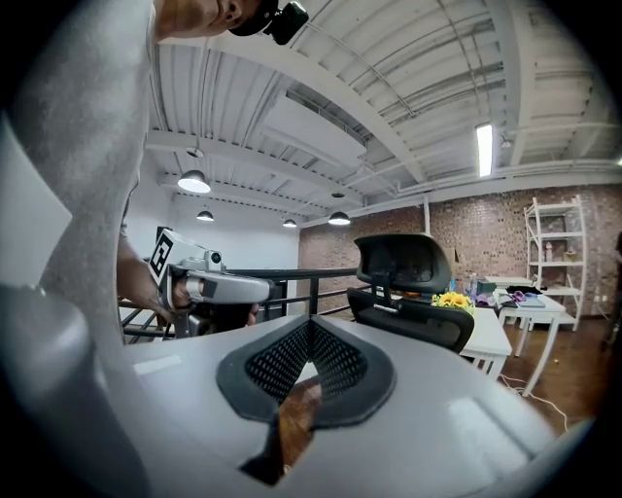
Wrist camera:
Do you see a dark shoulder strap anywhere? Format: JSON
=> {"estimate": false}
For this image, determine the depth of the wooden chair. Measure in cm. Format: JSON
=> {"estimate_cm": null}
